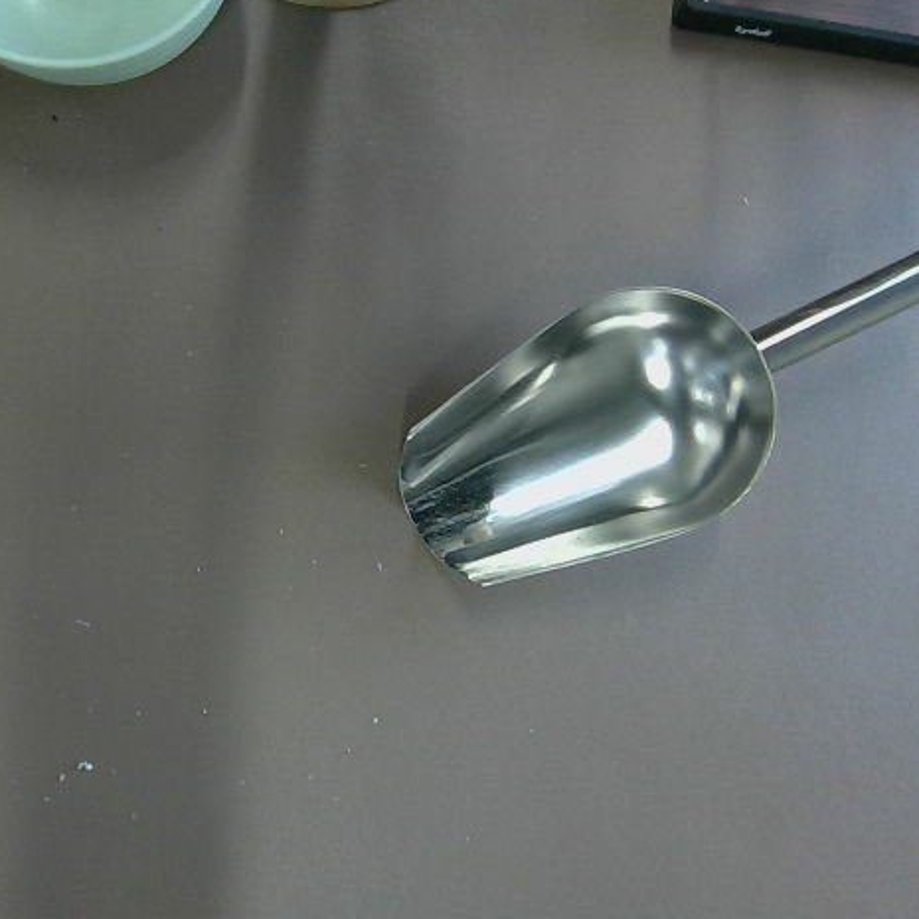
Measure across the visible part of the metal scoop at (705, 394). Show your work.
Physical size: about 8.6 cm
Edges: (652, 288), (750, 485)
Apparent size = sqrt((750 - 652)^2 + (485 - 288)^2) = 220 px
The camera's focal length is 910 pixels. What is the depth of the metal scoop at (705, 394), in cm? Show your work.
Distance = focal length * physical size / apparent size = 910 * 8.6 / 220 = 35.6 cm
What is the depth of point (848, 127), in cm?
40.2
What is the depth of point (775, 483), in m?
0.39
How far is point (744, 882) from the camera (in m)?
0.38
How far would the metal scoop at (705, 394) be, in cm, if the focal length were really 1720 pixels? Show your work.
Distance = focal length * physical size / apparent size = 1720 * 8.6 / 220 = 67.2 cm
